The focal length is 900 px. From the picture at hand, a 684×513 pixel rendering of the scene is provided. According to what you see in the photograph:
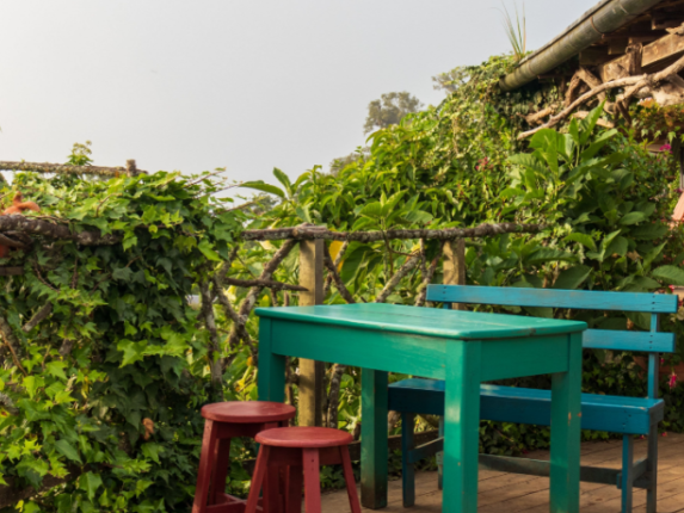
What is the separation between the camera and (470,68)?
335 inches

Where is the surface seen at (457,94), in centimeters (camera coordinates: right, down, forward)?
(109, -153, 851)

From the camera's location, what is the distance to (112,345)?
3.13 meters

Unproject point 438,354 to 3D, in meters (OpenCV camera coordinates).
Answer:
(0.31, 0.32, 2.90)

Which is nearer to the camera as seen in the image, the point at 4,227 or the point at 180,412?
the point at 4,227

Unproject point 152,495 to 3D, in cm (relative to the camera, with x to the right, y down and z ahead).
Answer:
(-69, 87, 329)

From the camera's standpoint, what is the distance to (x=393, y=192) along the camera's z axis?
5485mm

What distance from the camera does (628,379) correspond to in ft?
17.7

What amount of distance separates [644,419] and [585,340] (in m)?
0.46

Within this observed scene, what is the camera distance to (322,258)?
163 inches

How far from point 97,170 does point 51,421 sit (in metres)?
5.36

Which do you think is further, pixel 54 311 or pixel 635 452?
pixel 635 452

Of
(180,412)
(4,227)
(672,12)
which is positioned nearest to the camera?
(4,227)

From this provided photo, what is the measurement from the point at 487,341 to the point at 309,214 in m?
2.39

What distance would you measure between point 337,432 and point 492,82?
5912 millimetres

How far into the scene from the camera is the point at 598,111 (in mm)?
5438

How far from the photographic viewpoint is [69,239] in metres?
2.98

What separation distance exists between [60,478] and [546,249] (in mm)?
3151

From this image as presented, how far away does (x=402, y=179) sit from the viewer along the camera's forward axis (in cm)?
557

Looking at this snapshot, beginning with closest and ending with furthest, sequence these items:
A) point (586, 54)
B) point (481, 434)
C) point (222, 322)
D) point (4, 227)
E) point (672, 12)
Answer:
point (4, 227) < point (222, 322) < point (481, 434) < point (672, 12) < point (586, 54)

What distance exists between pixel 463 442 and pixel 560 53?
461 centimetres

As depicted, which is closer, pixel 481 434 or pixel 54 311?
pixel 54 311

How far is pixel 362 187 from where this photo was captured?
17.7 feet
